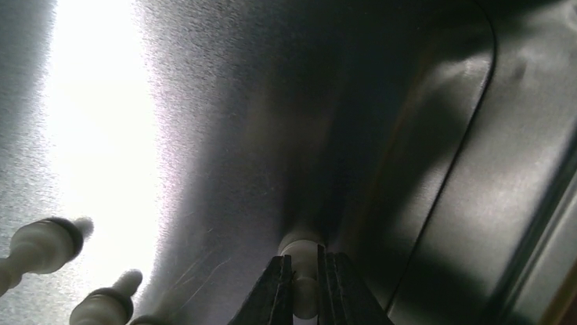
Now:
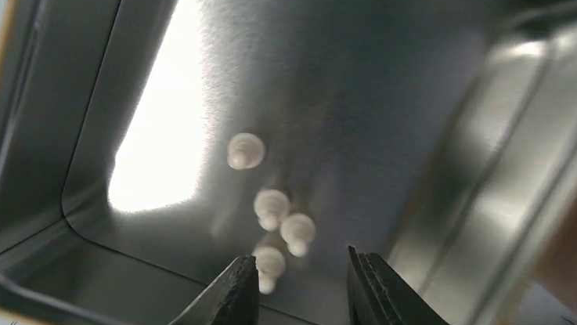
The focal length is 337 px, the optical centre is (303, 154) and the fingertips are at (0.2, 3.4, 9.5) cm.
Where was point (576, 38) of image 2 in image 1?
[517, 46]
